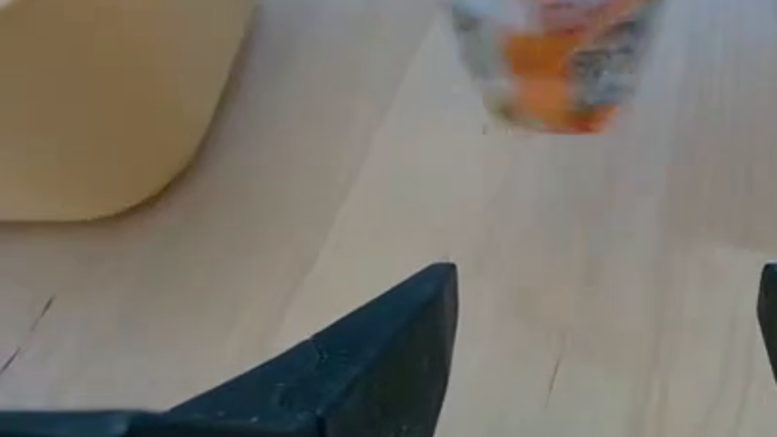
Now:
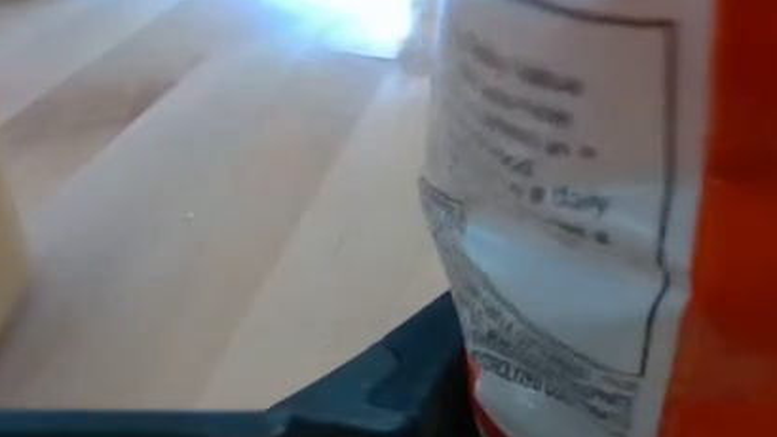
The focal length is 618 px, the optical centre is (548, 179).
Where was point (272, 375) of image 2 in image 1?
[450, 77]
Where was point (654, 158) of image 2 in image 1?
out of view
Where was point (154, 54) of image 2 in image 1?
out of view
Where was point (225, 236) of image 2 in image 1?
out of view
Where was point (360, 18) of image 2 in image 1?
out of view
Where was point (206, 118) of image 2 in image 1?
out of view
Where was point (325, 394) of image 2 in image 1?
on the gripper
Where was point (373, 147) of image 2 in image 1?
out of view
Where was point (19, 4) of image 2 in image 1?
out of view
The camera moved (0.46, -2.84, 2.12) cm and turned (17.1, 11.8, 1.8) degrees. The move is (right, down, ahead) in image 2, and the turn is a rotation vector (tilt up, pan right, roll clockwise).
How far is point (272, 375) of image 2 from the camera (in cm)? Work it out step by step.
In image 1: (450, 77)
Lens distortion: small
Corrected for the turn = (450, 77) rotated by (-17.1, -11.8, -1.8) degrees = (312, 268)
Parallax in y = 268 − 375 = -107 px
Pixels from centre = 268 − 179 = 89 px
Depth = (focal length × move down − pixels from centre × move ahead) / parallax = (618 × (-2.84) − 89 × 2.12) / (-107) = (-1755.12 − 188.68) / (-107) = -1943.8 / (-107) = 18.2 cm
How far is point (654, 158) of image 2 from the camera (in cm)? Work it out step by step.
In image 1: out of view, so can't triangulate
Depth ≈ 5.0 cm
